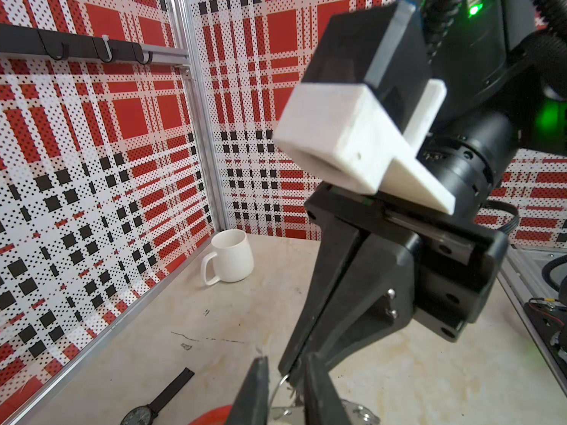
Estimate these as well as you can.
Operator: How far from the camera would you say the black wristwatch located at (139, 421) is in centimetres?
Robot: ~34.4 cm.
Operator: The black wristwatch located at (139, 421) sits on which side of the fingers, left or right?
Robot: Left.
Operator: Relative to the claw's center line in the wrist camera, how far up or down is the black wristwatch located at (139, 421) in centimetres?
Robot: 28.8 cm down.
